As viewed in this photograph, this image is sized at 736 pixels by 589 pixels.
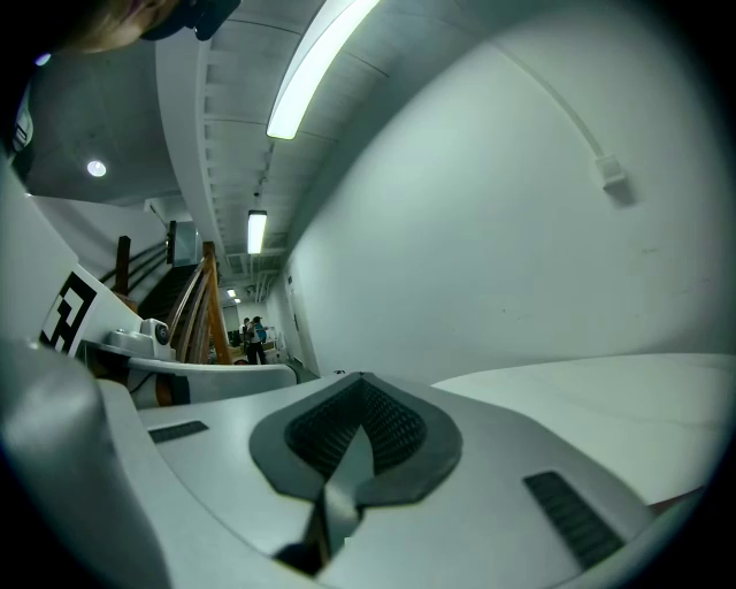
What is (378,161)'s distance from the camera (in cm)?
100.8

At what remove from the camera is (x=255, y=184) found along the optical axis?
1565mm

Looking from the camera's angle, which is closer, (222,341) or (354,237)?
(354,237)

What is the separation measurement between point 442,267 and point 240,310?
253.98 inches

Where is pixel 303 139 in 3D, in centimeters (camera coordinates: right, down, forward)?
(-58.7, -138.5, 123.0)

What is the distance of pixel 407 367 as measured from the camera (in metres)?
1.059

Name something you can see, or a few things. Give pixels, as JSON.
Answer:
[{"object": "tabletop", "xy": [610, 396]}]

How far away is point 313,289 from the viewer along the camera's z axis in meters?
2.208

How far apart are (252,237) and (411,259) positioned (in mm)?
2204

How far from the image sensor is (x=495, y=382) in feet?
1.602

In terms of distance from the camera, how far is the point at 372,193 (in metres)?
1.111

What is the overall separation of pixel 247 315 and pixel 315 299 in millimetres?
4680

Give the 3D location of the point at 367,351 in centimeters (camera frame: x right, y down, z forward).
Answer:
(0.1, 50.7, 140.8)

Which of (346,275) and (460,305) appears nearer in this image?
(460,305)

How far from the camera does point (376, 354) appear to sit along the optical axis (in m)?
1.311

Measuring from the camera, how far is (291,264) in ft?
9.602

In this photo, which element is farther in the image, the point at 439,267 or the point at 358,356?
the point at 358,356

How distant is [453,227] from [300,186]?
1942mm
